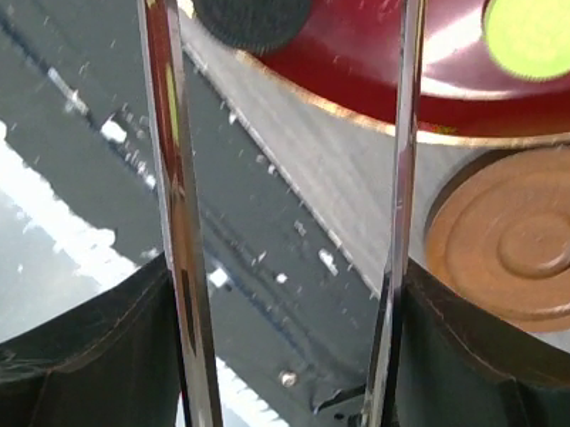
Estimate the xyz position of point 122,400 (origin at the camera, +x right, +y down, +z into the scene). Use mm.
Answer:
(-26, 30, 91)

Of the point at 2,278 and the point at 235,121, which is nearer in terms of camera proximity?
the point at 235,121

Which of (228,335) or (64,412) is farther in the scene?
(228,335)

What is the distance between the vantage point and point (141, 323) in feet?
0.33

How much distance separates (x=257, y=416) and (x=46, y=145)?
21.3 cm

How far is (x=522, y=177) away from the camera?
0.792 ft

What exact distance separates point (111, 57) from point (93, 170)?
5.9cm

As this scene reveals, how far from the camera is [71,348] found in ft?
0.27

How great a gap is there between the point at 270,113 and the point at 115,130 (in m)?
0.07

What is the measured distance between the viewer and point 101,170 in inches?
10.78

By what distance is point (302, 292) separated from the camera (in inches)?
12.04

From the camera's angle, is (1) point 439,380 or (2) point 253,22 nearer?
(1) point 439,380

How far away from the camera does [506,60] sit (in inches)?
8.35

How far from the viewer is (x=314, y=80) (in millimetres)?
217

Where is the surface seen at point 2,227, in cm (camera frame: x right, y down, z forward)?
(-15.2, 0.7, 30.1)

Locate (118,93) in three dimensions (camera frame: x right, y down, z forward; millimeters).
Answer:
(-76, -55, 252)

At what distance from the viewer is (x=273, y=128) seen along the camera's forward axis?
0.25 meters

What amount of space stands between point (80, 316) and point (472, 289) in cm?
22.4

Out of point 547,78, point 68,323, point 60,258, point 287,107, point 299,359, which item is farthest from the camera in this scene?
point 299,359

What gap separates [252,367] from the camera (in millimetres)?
339

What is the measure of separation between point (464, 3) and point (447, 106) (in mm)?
40

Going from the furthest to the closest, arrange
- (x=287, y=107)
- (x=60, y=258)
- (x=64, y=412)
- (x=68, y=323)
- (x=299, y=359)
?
(x=299, y=359), (x=60, y=258), (x=287, y=107), (x=68, y=323), (x=64, y=412)
